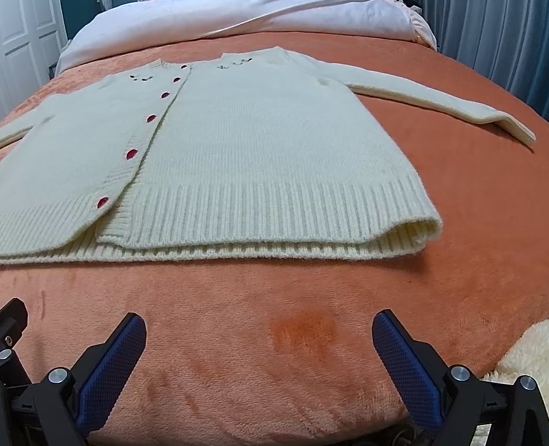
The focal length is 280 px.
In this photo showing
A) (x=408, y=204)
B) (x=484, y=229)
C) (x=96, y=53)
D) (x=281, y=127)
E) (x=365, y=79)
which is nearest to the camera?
(x=408, y=204)

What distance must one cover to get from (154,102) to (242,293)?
335 mm

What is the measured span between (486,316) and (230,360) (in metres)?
0.183

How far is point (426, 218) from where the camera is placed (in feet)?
0.530

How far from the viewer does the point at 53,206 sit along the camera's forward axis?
0.669ft

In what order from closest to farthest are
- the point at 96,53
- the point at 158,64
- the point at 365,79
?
the point at 365,79 → the point at 158,64 → the point at 96,53

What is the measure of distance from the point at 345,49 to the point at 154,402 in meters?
0.906

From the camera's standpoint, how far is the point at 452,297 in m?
0.167

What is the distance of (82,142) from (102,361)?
1.079 ft

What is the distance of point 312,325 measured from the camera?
155 millimetres

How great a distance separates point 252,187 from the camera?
22.1 cm

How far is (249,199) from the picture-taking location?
0.211 metres

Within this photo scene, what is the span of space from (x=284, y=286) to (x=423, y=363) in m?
0.109

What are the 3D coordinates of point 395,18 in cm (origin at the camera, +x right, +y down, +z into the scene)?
(63.9, -105.8, 105.8)

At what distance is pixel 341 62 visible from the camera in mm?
565

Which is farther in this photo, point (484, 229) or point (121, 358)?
point (484, 229)

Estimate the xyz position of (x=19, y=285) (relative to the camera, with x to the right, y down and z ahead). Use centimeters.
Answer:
(-20.9, 4.9, 15.3)

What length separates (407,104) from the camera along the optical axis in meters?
0.397

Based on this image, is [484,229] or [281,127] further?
[281,127]

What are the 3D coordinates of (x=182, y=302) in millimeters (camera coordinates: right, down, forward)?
(-57, 49, 161)

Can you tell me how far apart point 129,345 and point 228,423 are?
0.073 m

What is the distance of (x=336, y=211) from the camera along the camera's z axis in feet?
0.671

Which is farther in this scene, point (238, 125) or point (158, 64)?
point (158, 64)
